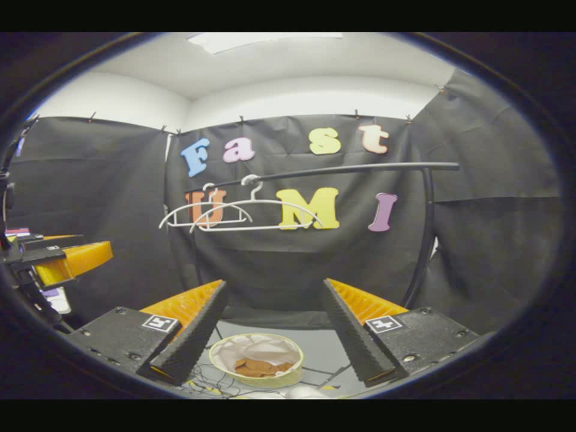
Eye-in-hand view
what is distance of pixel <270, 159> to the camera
100.6 cm.

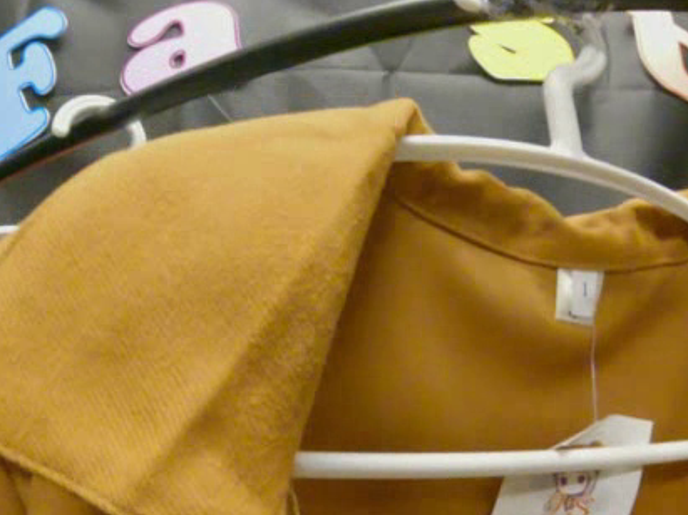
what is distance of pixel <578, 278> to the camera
15.6 cm.

